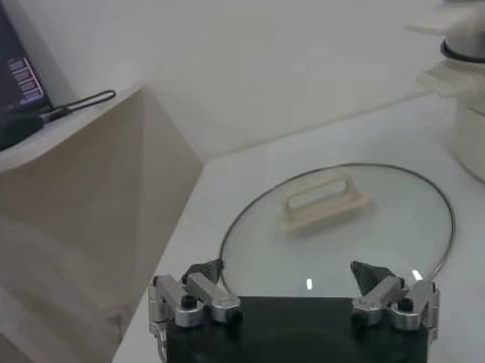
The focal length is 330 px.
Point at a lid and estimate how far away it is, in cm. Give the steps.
Location: (364, 212)
Endpoints: (229, 230), (454, 230)
Apparent size = 454 - 229 = 225 px
Physical size: about 27.8 cm
Distance from the camera = focal length * physical size / apparent size = 330 * 27.8 / 225 = 40.8 cm
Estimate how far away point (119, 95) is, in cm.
59.2
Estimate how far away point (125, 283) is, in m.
0.933
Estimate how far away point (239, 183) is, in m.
0.583
